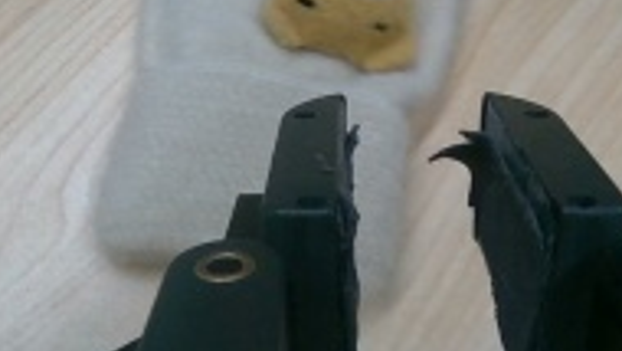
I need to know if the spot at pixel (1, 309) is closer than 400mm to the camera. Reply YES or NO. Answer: YES.
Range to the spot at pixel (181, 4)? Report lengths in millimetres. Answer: About 209mm.
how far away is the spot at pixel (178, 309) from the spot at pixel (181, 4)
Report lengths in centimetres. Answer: About 15.3cm.
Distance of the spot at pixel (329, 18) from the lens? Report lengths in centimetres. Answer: About 19.0cm.
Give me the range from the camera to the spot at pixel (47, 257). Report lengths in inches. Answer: About 7.4in.
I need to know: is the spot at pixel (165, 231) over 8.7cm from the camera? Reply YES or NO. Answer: YES.
